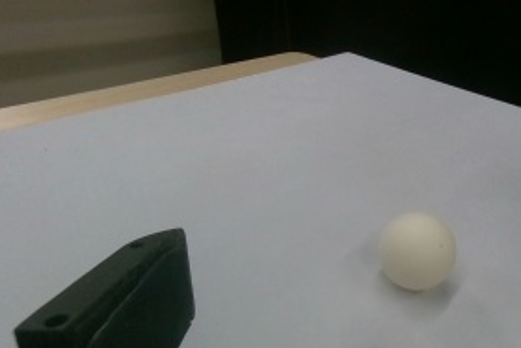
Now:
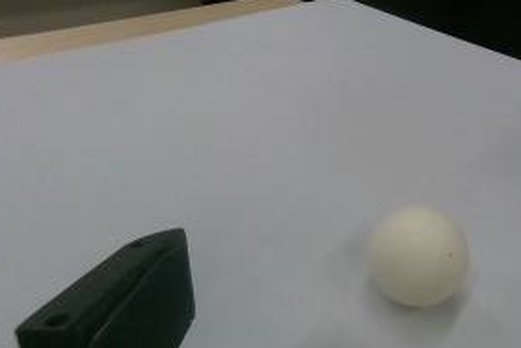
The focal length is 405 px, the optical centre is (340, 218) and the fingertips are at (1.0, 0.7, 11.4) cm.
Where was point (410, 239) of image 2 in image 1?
[410, 235]
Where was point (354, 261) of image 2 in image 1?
[366, 261]
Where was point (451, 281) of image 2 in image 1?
[443, 268]
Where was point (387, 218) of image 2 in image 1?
[391, 224]
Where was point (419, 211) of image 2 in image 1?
[417, 216]
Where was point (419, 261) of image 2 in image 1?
[417, 252]
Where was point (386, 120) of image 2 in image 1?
[390, 153]
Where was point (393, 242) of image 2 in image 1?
[397, 238]
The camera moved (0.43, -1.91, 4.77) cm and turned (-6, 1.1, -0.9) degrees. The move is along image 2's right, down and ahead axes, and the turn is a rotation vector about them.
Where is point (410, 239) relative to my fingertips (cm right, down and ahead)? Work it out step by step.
Match in image 1: (410, 235)
Lens distortion: small
Corrected for the turn = (410, 235) rotated by (6, -1.1, 0.9) degrees = (402, 194)
Parallax in y = 194 − 239 = -45 px
Pixels from centre = 194 − 218 = -24 px
Depth = (focal length × move down − pixels from centre × move ahead) ÷ parallax = (405 × (-1.91) − (-24) × 4.77) ÷ (-45) = (-773.55 − (-114.48)) ÷ (-45) = -659.07 ÷ (-45) = 14.6 cm
Right of the camera = (x − centre x) × depth ÷ focal length = (410 − 340) × 14.6 ÷ 405 = 2.5 cm
Down from the camera = (y − centre y) × depth ÷ focal length = (239 − 218) × 14.6 ÷ 405 = 0.8 cm
Offset = (right, down, depth) − fingertips = (2.5, 0.8, 14.6) − (1.0, 0.7, 11.4) = (1.5, 0.1, 3.2) cm
If I closed now, would that point be between the fingertips? no
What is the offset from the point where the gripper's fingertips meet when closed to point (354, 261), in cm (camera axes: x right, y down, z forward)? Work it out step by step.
Match in image 1: (366, 261)
Lens distortion: small
Corrected for the turn = (366, 261) rotated by (6, -1.1, 0.9) degrees = (358, 219)
Parallax in y = 219 − 261 = -42 px
Pixels from centre = 219 − 218 = 1 px
Depth = (focal length × move down − pixels from centre × move ahead) ÷ parallax = (405 × (-1.91) − 1 × 4.77) ÷ (-42) = (-773.55 − 4.77) ÷ (-42) = -778.32 ÷ (-42) = 18.5 cm
Right of the camera = (x − centre x) × depth ÷ focal length = (354 − 340) × 18.5 ÷ 405 = 0.6 cm
Down from the camera = (y − centre y) × depth ÷ focal length = (261 − 218) × 18.5 ÷ 405 = 2.0 cm
Offset = (right, down, depth) − fingertips = (0.6, 2.0, 18.5) − (1.0, 0.7, 11.4) = (-0.4, 1.3, 7.1) cm
If I closed now, would that point be between the fingertips? no
